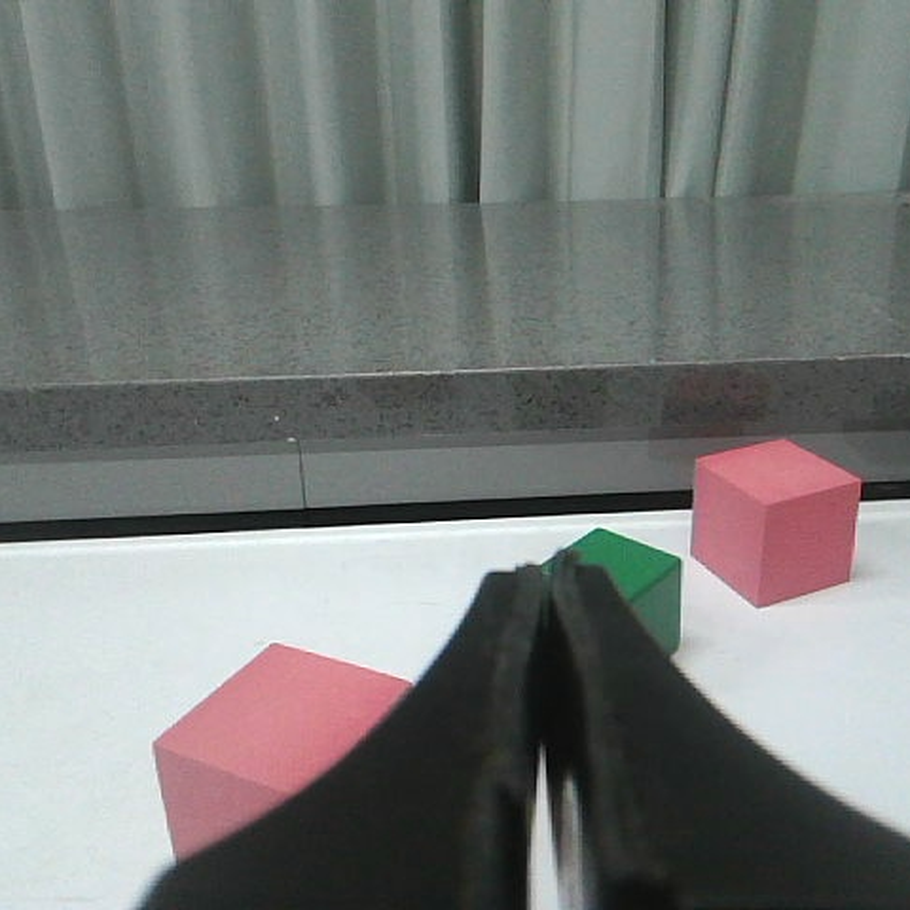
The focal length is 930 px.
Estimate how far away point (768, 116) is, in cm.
114.2
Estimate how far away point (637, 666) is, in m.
0.092
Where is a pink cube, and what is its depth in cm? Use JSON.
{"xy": [776, 507], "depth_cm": 45.0}
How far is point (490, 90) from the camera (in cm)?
108.6
